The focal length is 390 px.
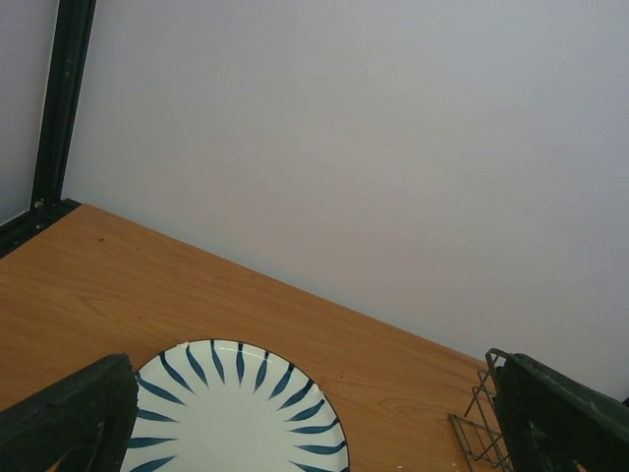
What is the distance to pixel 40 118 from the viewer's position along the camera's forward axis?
1.747ft

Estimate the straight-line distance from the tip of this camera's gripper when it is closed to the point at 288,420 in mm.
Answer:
300

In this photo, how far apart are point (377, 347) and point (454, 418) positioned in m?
0.151

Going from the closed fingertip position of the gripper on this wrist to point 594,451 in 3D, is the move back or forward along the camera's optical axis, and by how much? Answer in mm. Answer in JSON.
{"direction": "back", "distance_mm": 33}

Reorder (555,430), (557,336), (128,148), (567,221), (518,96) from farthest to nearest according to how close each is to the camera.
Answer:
(557,336) > (567,221) > (128,148) > (518,96) > (555,430)

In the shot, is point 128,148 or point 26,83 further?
point 128,148

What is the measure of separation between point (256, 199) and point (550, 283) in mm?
535

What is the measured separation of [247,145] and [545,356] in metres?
0.696

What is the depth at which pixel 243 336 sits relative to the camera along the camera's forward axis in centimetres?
52.0

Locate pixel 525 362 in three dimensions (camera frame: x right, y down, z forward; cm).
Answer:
(4.7, 2.7, 8.4)

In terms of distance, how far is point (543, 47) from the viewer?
0.509 meters

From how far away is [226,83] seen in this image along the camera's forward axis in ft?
1.754

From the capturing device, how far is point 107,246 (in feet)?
1.811

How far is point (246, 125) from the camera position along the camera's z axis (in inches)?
22.06

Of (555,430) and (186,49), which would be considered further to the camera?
(186,49)

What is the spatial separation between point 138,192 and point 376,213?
382mm

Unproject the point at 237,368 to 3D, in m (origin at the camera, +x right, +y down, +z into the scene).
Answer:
(-0.075, 0.133, 0.390)

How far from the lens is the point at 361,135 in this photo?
1.853ft

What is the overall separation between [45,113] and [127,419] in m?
0.592

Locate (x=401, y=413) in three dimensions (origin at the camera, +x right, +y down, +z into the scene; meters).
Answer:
(0.125, 0.243, 0.529)

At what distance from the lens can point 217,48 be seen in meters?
0.515

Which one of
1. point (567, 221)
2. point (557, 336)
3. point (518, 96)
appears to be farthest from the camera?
point (557, 336)

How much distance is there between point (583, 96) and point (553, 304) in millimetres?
363

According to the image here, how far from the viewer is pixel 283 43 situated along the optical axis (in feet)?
1.677

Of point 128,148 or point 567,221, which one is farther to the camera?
point 567,221

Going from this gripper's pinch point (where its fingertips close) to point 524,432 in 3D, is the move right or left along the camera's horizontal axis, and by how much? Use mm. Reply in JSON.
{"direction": "right", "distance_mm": 45}

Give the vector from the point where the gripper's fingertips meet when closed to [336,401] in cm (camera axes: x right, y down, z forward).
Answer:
(3.1, 17.8, 40.1)
